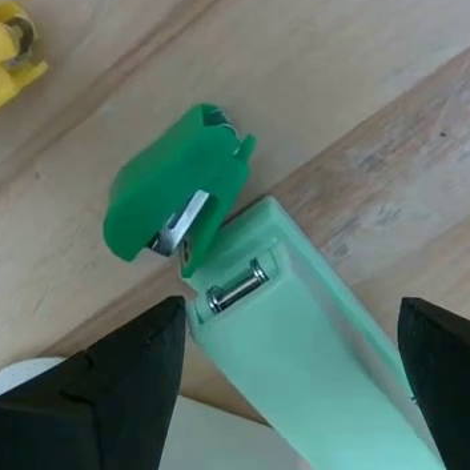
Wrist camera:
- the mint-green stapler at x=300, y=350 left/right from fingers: Right: 0.001 meters.
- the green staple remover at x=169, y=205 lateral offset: Left: 0.028 meters.
